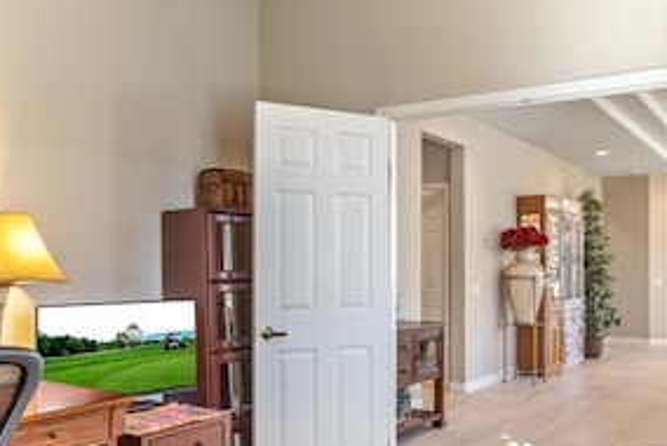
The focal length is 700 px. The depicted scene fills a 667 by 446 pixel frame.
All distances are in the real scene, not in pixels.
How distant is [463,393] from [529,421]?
3.92 feet

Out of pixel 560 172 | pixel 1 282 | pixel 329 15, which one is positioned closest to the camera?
pixel 1 282

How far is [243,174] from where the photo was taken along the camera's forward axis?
12.8 feet

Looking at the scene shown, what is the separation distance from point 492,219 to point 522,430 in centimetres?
293

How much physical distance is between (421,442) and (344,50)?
2737mm

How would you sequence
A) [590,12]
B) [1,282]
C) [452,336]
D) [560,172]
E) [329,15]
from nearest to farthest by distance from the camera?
1. [1,282]
2. [590,12]
3. [329,15]
4. [452,336]
5. [560,172]

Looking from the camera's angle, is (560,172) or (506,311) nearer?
(506,311)

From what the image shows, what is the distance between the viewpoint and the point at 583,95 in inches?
135

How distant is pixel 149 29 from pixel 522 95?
1979 millimetres

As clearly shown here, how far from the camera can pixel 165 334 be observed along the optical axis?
340cm

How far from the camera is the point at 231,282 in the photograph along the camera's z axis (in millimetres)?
3667

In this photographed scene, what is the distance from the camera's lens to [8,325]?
3.02 metres

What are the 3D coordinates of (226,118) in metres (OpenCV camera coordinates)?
(-0.63, -0.61, 4.22)

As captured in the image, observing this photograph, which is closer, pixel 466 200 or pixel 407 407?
pixel 407 407

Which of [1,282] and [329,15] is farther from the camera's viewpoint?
[329,15]

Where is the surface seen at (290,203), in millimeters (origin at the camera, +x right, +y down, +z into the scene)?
(-219, -95, 3604)

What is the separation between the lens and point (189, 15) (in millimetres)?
4016

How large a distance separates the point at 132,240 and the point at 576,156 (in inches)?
290

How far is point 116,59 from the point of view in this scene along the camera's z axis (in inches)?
141

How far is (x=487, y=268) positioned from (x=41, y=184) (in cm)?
521

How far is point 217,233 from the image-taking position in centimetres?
361

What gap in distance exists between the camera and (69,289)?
3266mm

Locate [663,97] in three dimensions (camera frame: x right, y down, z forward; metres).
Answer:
(2.84, -1.07, 5.99)
